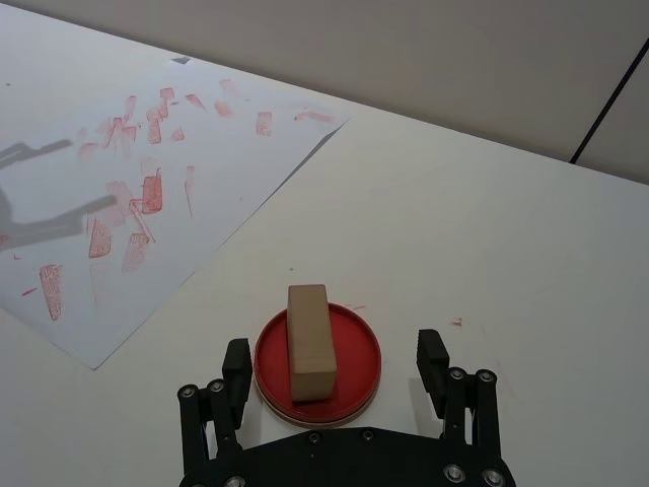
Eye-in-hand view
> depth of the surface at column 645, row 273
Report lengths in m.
0.281 m from the camera.
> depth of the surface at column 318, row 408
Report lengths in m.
0.191 m from the camera.
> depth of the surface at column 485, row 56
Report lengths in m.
0.331 m from the camera.
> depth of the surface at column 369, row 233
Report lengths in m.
0.289 m from the camera.
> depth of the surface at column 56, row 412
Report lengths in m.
0.189 m from the camera.
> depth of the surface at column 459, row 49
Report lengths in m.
0.335 m from the camera.
